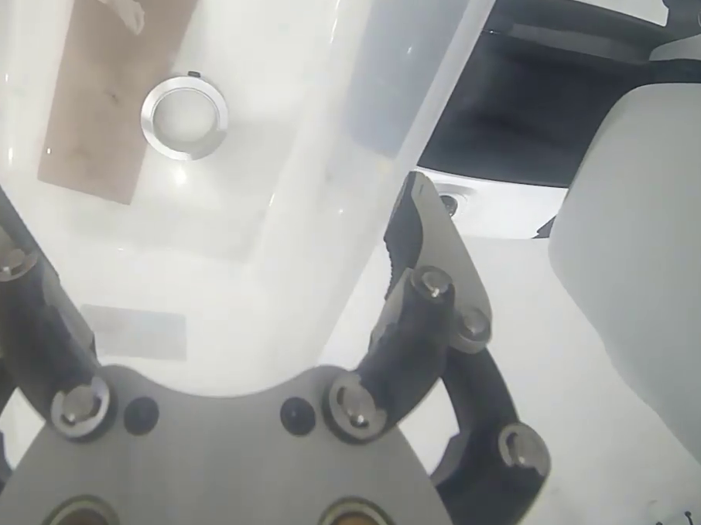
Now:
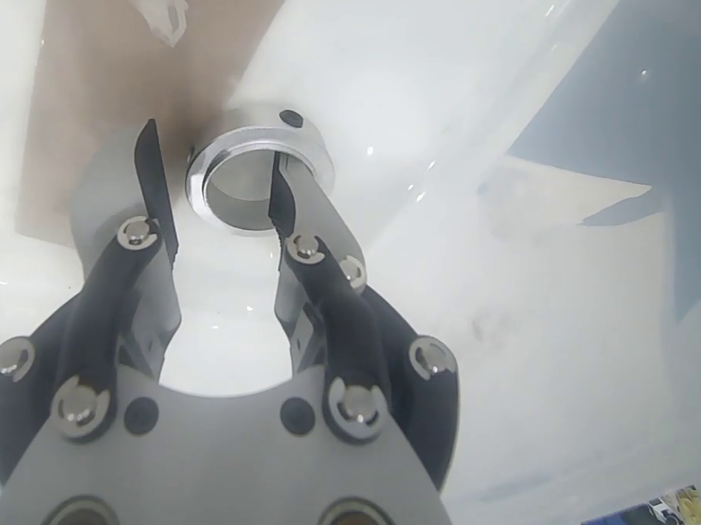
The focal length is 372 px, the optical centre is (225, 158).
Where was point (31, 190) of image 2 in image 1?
[52, 142]
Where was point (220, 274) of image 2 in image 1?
[182, 207]
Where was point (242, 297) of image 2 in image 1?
[200, 229]
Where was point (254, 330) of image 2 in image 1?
[214, 264]
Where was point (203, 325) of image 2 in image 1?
[175, 263]
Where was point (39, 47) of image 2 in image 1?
[65, 42]
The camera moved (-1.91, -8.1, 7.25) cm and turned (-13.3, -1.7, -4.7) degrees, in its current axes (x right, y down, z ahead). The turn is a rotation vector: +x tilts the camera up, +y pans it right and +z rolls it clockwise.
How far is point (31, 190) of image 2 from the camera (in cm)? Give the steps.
Same point in image 1: (52, 142)
Lens distortion: small
Corrected for the turn = (52, 142) rotated by (13.3, 1.7, 4.7) degrees = (64, 40)
Shift in y = 40 - 190 = -150 px
Pixels from centre = 40 - 158 = -118 px
Depth = (focal length · move down - pixels from centre · move ahead) / shift = (372 · (-8.1) - (-118) · 7.25) / (-150) = (-3013.2 - (-855.5)) / (-150) = -2157.7 / (-150) = 14.4 cm
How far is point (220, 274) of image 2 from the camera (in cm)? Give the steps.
Same point in image 1: (182, 207)
Lens distortion: small
Corrected for the turn = (182, 207) rotated by (13.3, 1.7, 4.7) degrees = (193, 117)
Shift in y = 117 - 274 = -157 px
Pixels from centre = 117 - 158 = -41 px
Depth = (focal length · move down - pixels from centre · move ahead) / shift = (372 · (-8.1) - (-41) · 7.25) / (-157) = (-3013.2 - (-297.25)) / (-157) = -2715.95 / (-157) = 17.3 cm
